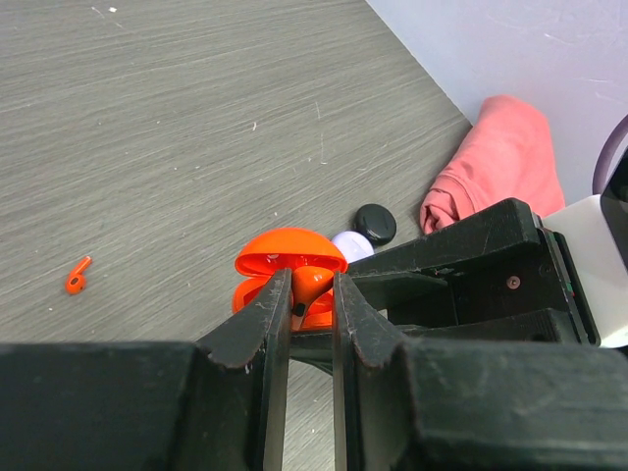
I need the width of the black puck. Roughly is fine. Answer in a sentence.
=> The physical width of the black puck comes out to 5 centimeters.
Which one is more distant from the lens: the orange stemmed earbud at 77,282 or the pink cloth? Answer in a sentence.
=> As for the orange stemmed earbud at 77,282 and the pink cloth, the farther away is the pink cloth.
